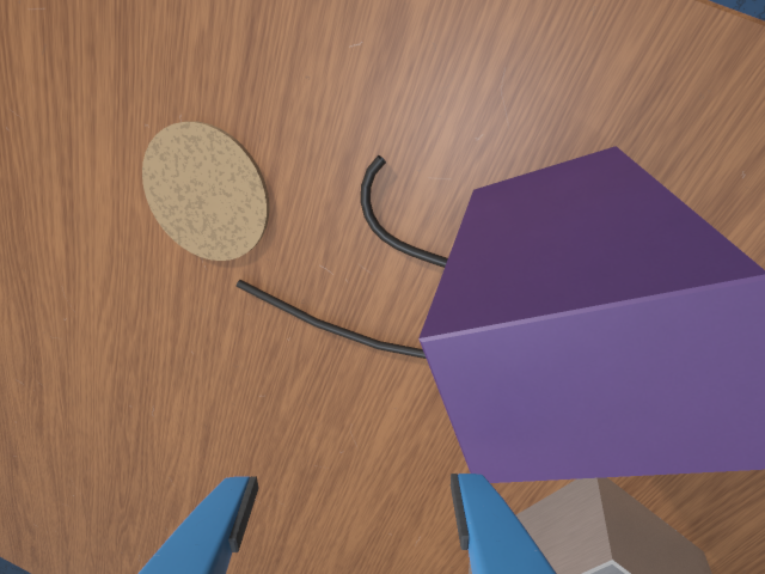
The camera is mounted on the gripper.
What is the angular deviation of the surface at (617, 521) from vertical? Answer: About 0°
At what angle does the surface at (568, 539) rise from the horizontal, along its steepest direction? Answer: About 90°
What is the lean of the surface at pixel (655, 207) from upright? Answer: About 0°
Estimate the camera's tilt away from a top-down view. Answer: About 30°
